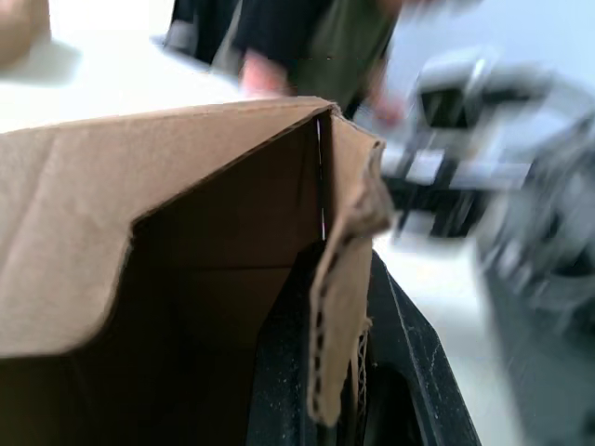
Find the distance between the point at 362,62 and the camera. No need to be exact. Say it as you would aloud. eight hundred seventy-five millimetres
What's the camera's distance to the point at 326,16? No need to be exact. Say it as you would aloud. eight hundred thirty-two millimetres
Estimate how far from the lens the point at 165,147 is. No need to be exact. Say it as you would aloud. fifty-six millimetres
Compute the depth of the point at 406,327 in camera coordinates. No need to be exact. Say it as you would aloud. sixty-five millimetres
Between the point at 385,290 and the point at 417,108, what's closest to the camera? the point at 385,290
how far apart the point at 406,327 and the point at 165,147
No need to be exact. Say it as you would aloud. fifty millimetres
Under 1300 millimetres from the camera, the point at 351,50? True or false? true
